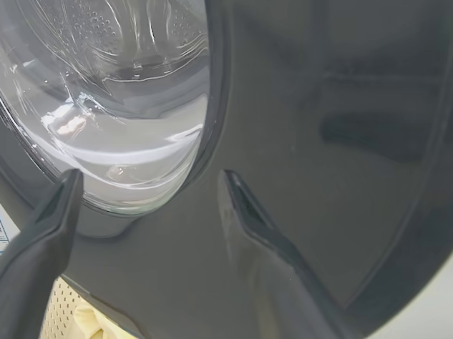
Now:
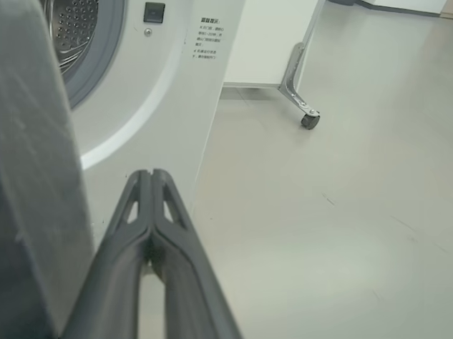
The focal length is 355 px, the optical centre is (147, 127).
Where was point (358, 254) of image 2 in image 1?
out of view
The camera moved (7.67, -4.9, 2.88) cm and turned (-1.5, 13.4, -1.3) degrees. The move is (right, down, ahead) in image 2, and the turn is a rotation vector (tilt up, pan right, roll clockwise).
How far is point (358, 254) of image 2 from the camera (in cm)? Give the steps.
Same point in image 1: out of view, so can't triangulate
Depth by eye ≈ 73.0 cm
